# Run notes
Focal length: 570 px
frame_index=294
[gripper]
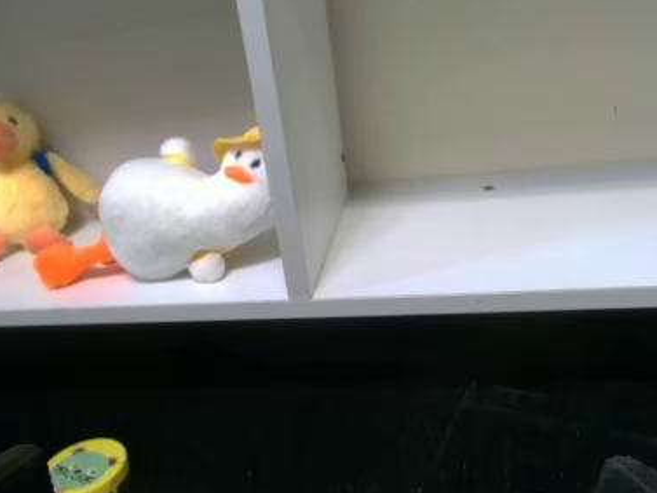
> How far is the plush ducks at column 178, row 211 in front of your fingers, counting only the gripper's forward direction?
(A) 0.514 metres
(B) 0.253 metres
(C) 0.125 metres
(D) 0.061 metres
B
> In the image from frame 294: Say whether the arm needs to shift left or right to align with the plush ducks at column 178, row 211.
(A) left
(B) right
A
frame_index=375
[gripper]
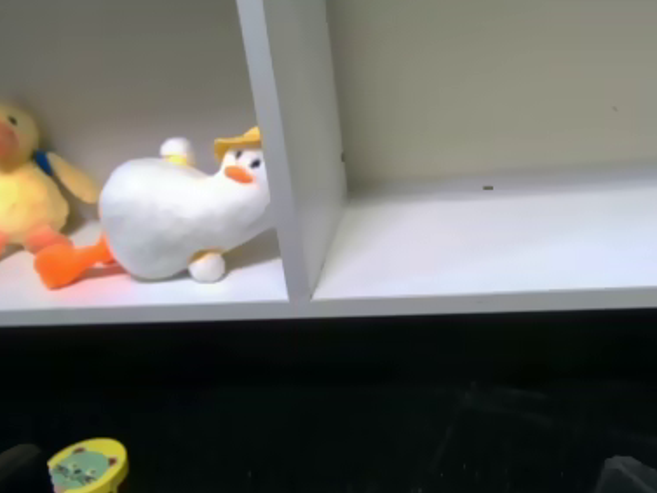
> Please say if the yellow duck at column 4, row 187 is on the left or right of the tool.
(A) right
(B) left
B
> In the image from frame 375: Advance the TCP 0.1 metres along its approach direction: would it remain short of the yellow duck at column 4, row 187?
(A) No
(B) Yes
B
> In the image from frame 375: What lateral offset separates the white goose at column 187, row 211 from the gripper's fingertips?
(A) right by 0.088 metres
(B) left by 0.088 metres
B
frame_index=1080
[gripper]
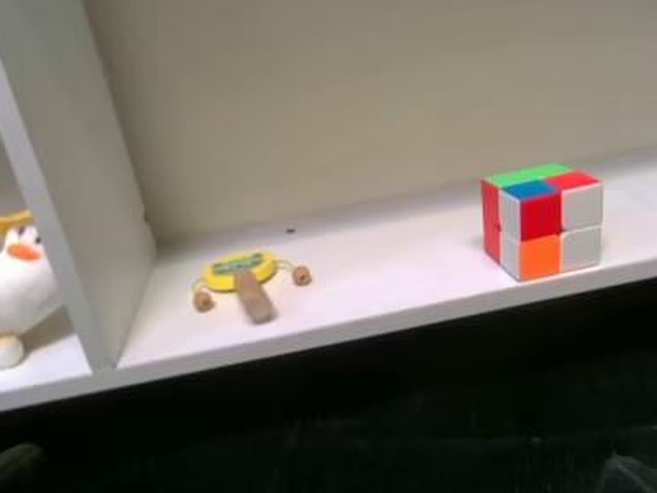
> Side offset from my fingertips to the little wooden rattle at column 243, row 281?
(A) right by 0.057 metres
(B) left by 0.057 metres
B
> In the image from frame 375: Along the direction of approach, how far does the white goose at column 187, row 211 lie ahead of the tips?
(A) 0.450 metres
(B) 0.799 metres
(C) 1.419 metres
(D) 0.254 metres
D
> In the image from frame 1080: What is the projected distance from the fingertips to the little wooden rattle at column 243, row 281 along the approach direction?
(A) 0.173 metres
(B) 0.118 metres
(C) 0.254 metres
C
